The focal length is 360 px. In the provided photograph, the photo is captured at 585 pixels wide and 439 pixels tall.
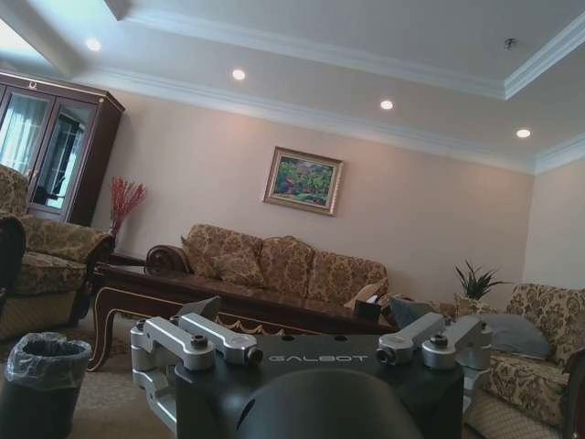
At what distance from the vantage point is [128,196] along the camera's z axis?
387.4 centimetres

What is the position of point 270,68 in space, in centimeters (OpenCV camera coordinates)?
(-18.0, -149.5, 346.9)

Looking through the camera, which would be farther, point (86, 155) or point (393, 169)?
point (393, 169)

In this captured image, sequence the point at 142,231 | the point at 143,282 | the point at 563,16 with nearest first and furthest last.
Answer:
the point at 143,282 < the point at 563,16 < the point at 142,231

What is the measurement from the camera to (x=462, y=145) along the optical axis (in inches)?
162.37

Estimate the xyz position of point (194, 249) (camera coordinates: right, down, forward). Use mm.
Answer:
(-841, 243, 3197)

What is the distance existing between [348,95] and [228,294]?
2.68 meters

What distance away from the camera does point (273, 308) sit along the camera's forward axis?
177.8 cm

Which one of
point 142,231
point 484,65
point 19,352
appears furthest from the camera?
point 142,231

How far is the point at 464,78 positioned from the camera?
3.14 m

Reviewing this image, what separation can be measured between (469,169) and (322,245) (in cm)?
191.7

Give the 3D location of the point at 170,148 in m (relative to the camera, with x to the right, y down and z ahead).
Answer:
(-1.342, -0.834, 4.061)

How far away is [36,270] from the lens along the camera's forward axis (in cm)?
184.5

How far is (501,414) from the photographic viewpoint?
5.735 feet

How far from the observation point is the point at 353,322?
177.0 centimetres

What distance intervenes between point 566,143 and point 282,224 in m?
3.06

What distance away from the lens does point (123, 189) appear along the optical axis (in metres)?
3.77

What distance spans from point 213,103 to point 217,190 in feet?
3.38

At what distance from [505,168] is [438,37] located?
2087 millimetres

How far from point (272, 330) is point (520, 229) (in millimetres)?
3529

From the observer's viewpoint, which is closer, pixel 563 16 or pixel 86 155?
pixel 563 16

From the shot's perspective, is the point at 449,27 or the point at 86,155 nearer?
the point at 449,27

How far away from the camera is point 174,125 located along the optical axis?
409.9 cm
